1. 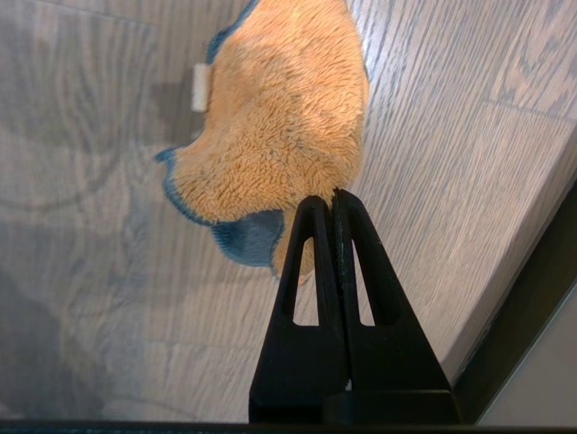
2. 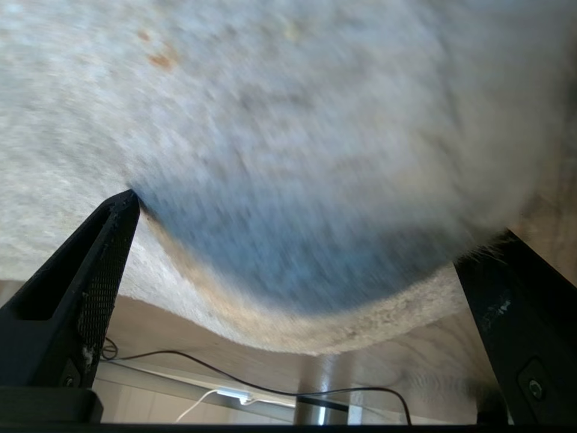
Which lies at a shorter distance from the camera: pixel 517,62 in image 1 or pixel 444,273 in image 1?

pixel 517,62 in image 1

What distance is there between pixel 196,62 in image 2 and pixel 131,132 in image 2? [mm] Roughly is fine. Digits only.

47

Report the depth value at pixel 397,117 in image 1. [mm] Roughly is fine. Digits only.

329

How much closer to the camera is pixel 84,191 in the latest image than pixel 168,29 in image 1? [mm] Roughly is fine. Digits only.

102

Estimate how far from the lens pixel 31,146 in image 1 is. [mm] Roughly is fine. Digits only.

296

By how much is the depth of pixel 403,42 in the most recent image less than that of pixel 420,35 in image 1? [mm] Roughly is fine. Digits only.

212

